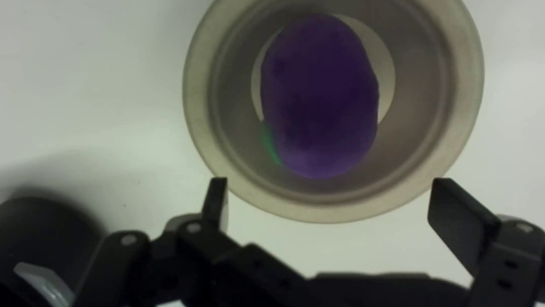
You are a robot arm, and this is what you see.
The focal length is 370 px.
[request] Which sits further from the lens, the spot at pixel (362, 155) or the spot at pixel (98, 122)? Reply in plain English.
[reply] The spot at pixel (98, 122) is further away.
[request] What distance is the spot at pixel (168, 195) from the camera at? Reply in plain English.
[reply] 0.28 meters from the camera.
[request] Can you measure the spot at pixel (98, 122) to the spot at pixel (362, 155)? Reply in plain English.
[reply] Estimated: 0.18 meters.
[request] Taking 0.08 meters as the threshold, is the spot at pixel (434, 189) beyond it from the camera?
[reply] Yep.
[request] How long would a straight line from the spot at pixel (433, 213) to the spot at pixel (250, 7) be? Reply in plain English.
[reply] The distance is about 0.13 meters.
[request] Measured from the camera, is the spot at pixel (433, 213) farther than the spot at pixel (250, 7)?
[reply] Nope.
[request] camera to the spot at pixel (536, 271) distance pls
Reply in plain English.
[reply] Approximately 0.09 meters.
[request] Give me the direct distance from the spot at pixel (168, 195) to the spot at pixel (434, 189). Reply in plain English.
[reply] approx 0.19 meters
